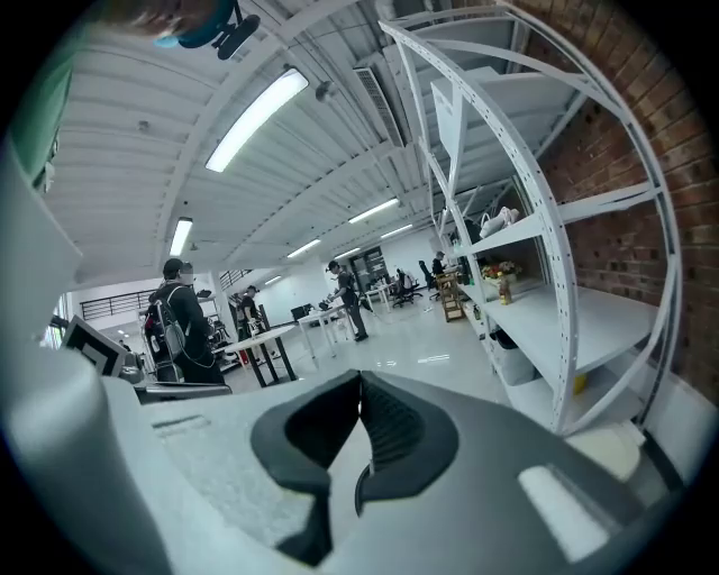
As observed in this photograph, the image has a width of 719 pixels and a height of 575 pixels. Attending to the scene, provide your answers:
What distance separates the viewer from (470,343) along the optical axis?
1685 mm

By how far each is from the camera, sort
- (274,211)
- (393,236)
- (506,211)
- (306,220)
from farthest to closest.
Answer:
(393,236)
(306,220)
(274,211)
(506,211)

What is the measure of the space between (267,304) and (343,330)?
245.1 cm

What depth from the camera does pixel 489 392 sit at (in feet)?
2.986

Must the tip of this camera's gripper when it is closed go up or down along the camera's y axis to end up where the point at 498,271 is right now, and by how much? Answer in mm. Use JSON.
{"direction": "up", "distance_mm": 206}

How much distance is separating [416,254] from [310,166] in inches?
142.13

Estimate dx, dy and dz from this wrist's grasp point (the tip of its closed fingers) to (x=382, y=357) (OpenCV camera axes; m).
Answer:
(0.300, 0.893, 2.056)

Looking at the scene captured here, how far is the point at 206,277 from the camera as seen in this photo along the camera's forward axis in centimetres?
369.0

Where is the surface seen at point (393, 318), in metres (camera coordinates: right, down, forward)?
(0.813, 0.762, 4.070)

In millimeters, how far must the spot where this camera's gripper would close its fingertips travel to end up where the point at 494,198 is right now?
2093

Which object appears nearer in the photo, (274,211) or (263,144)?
(263,144)

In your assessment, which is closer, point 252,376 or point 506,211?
point 506,211

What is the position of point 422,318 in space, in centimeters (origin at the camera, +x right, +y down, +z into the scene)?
(126.0, 62.7, 327.4)

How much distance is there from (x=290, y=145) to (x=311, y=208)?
1.700 meters

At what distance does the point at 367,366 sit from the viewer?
203.2cm

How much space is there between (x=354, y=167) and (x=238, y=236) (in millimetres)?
2872

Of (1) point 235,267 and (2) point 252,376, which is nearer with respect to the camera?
(2) point 252,376

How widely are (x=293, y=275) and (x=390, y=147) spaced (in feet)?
12.459

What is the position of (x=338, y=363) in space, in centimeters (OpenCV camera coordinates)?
(-33.1, 114.1, 239.9)

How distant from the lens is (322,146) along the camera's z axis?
1847 millimetres

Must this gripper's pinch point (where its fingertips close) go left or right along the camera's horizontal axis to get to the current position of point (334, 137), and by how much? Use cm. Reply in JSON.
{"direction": "left", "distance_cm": 33.7}

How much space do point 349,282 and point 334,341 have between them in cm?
145.6

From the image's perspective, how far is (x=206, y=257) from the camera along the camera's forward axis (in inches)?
130.89

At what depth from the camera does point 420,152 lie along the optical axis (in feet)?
8.042

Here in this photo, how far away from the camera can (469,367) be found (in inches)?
50.59

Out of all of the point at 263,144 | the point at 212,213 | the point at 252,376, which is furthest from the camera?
the point at 252,376

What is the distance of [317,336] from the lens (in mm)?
4629
